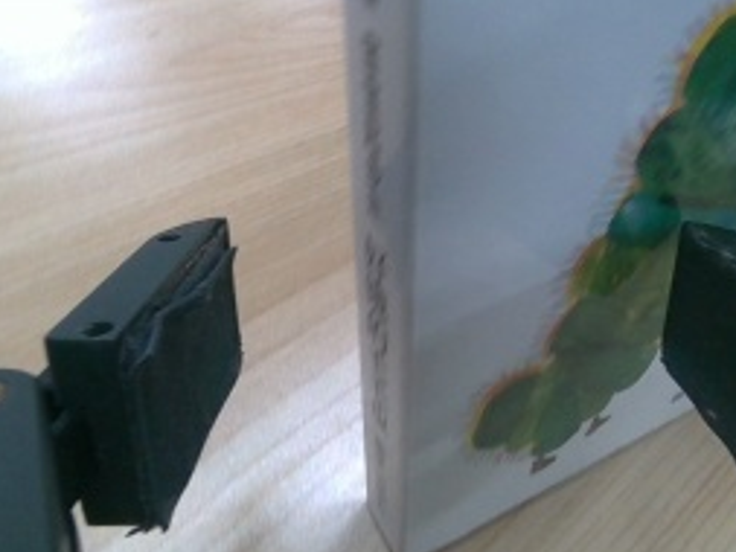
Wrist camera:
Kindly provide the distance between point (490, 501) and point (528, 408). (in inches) That's roughly 1.1 inches.
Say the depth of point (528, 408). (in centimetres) I'd estimate 11.0 centimetres.
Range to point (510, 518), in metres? I'd estimate 0.133 metres.
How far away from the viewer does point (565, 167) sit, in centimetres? Estimated at 7.6 centimetres.
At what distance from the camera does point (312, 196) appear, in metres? Its depth is about 0.185 metres.
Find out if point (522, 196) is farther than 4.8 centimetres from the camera yes
